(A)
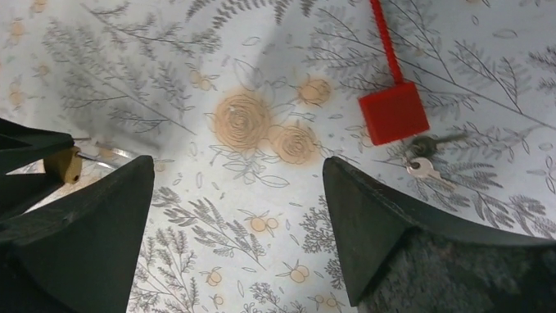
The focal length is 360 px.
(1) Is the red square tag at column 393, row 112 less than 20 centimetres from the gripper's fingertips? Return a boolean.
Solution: True
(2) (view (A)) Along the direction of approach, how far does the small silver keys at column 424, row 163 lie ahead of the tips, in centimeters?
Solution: 4.0 centimetres.
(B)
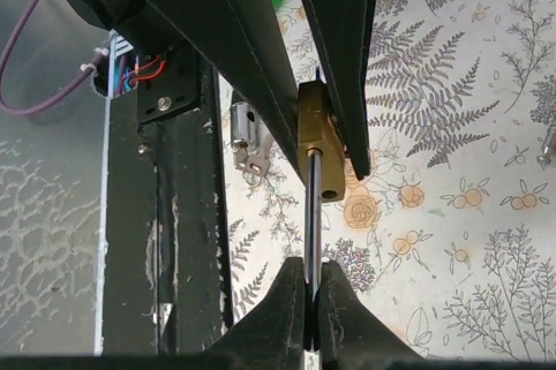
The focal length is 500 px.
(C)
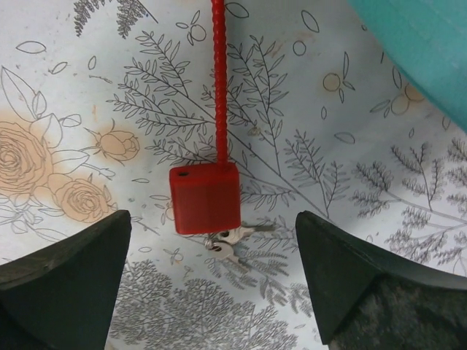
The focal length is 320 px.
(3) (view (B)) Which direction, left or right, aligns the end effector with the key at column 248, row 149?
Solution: Left.
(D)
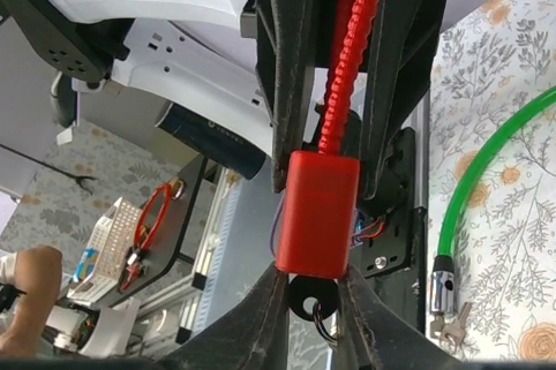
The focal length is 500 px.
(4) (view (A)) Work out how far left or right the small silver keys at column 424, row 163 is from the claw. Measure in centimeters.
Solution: 11.7 centimetres to the right.
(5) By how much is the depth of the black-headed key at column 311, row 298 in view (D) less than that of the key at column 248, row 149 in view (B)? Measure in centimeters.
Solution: 28.9 centimetres.
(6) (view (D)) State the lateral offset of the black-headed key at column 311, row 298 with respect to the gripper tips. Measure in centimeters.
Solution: 0.1 centimetres to the left.
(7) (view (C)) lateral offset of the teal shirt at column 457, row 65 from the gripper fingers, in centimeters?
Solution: 6.2 centimetres to the right.
